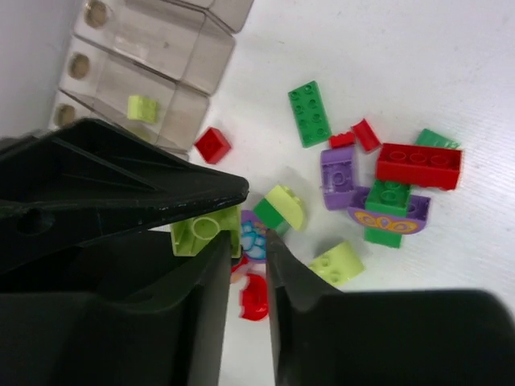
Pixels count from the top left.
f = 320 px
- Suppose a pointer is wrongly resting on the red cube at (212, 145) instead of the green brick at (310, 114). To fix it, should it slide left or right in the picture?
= right
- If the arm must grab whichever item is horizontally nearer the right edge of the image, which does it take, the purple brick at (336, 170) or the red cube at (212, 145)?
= the purple brick
